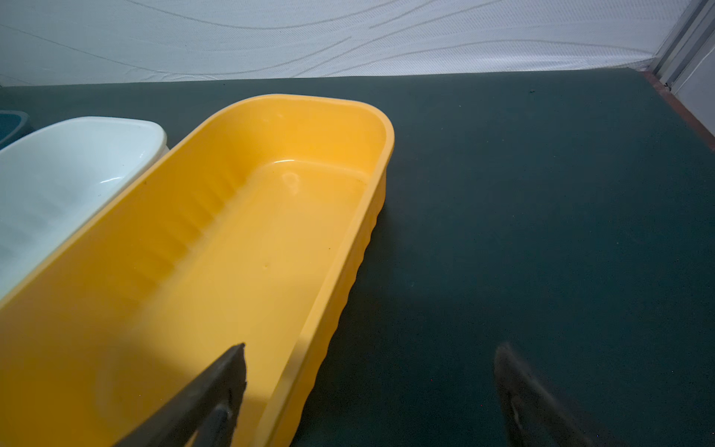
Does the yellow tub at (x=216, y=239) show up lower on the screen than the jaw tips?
no
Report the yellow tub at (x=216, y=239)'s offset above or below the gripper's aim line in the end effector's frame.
down 2.7 centimeters
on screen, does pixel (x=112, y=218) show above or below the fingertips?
above
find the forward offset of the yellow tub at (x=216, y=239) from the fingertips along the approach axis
12.4 centimeters
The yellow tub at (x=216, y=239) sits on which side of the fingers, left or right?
left
